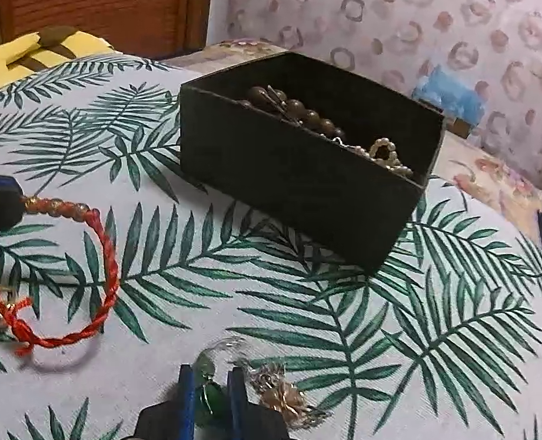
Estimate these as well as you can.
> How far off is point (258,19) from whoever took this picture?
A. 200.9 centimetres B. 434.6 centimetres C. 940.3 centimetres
A.
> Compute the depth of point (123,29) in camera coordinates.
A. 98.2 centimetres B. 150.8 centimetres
A.
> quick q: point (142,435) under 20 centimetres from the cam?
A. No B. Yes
B.
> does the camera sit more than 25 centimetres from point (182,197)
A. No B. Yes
A.
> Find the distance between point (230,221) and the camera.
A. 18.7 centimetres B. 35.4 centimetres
A.
